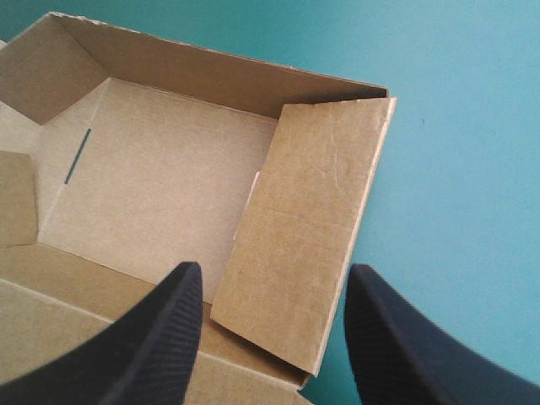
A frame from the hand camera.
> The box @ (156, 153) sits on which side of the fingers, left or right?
left
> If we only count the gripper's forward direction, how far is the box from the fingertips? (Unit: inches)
11.2 in
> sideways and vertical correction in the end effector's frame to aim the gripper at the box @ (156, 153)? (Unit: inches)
left: 4.4 in and down: 1.7 in
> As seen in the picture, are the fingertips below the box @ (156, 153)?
yes
